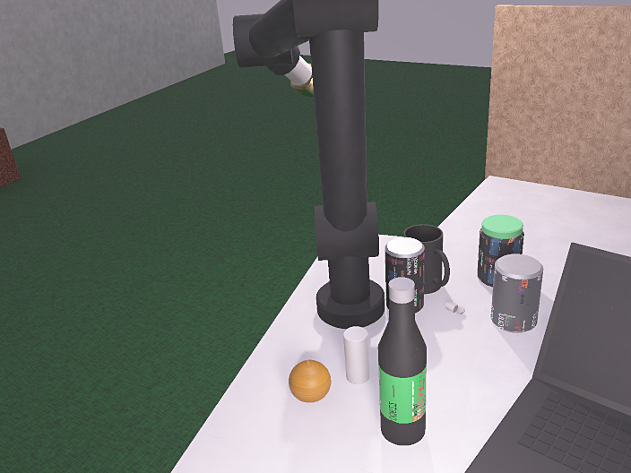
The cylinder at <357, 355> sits 85.8 cm from the camera.
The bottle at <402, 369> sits 71.6 cm from the camera.
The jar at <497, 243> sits 103.0 cm from the camera.
